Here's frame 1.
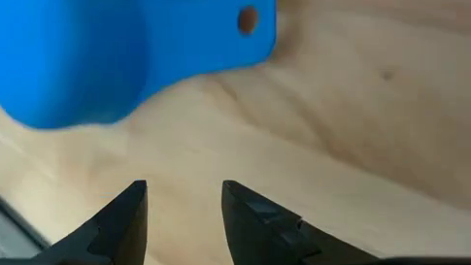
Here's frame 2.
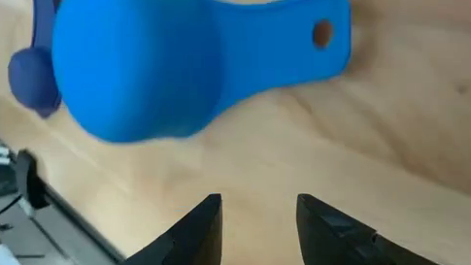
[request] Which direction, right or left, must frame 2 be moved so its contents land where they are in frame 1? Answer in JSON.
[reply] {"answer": "left"}
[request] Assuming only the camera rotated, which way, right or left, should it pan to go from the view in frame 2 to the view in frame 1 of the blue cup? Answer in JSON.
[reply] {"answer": "right"}
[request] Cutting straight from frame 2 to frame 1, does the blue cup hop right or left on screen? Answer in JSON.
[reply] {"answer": "left"}
